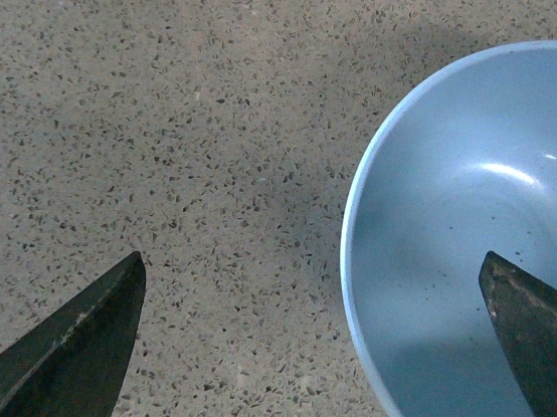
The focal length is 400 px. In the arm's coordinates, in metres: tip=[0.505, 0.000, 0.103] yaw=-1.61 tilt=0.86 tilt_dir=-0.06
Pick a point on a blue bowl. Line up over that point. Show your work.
Blue bowl: at (478, 166)
Where the gripper would land: (288, 286)
Offset right in the picture: about 0.078 m
Offset up in the picture: about 0.049 m
Picture right, in the arm's axes = (cos(yaw), sin(yaw)) = (cos(-1.61), sin(-1.61)) = (-0.039, -0.999)
Picture up, in the arm's axes = (-sin(yaw), cos(yaw)) = (0.999, -0.039)
Move = offset right * picture right + offset up * picture up = 0.078 * (-0.039, -0.999) + 0.049 * (0.999, -0.039) = (0.046, -0.080) m
New position = tip + move = (0.505, 0.000) + (0.046, -0.080) = (0.551, -0.080) m
Distance to move = sqrt(0.046^2 + (-0.080)^2) = 0.092 m
Lined up before moving (within 0.02 m)? 0.092 >= 0.02, so no
